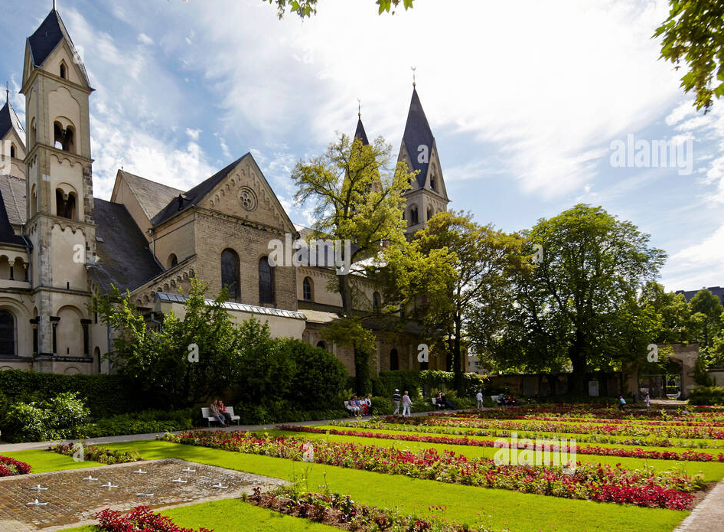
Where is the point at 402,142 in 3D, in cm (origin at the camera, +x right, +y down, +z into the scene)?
(504, -1588, 6521)

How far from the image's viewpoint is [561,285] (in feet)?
140

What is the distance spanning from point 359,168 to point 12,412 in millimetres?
22378

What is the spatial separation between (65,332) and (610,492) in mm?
27862

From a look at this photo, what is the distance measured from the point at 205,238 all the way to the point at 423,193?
127ft

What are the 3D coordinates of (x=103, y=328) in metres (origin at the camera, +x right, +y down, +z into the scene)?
(-14.92, 3.61, 26.62)

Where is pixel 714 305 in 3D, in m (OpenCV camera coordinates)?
(46.07, 5.45, 69.82)

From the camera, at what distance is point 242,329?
22.9 m

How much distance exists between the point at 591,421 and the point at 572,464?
43.7 feet

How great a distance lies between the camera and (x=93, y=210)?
105 feet

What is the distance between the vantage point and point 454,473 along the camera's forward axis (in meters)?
10.1

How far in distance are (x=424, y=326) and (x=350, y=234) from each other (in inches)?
504

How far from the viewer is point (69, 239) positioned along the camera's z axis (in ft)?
90.4

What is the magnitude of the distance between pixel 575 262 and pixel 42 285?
1537 inches

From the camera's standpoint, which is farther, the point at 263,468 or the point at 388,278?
the point at 388,278

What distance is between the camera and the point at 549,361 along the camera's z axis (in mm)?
42106

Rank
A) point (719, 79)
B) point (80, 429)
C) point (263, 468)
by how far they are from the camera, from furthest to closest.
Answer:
1. point (80, 429)
2. point (263, 468)
3. point (719, 79)

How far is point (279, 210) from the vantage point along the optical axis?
35.5 m

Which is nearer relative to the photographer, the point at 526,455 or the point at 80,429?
the point at 526,455

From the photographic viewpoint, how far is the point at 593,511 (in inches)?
299

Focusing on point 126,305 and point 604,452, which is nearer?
point 604,452

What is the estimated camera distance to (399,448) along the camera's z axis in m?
14.0

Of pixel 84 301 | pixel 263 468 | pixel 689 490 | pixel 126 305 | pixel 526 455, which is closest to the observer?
pixel 689 490
